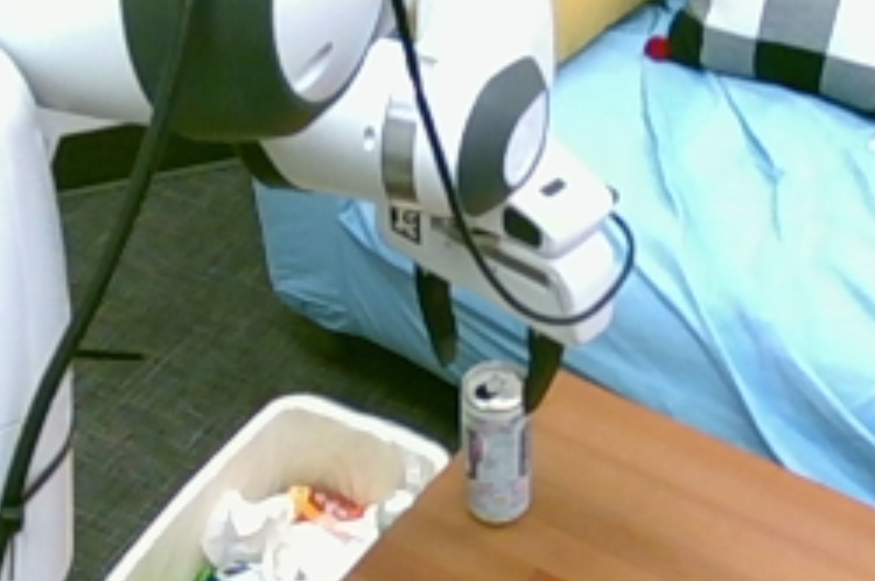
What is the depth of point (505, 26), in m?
0.809
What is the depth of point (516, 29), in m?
0.817
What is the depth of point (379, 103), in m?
0.785
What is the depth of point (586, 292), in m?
0.921
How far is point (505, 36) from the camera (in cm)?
80.9
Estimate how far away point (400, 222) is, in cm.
101.2
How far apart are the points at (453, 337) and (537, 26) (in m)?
0.297
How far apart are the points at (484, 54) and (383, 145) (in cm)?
7.8
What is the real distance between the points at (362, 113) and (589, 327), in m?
0.231
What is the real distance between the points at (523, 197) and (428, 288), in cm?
16.9
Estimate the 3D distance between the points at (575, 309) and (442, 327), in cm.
16.7
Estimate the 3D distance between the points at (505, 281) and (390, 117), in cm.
20.4
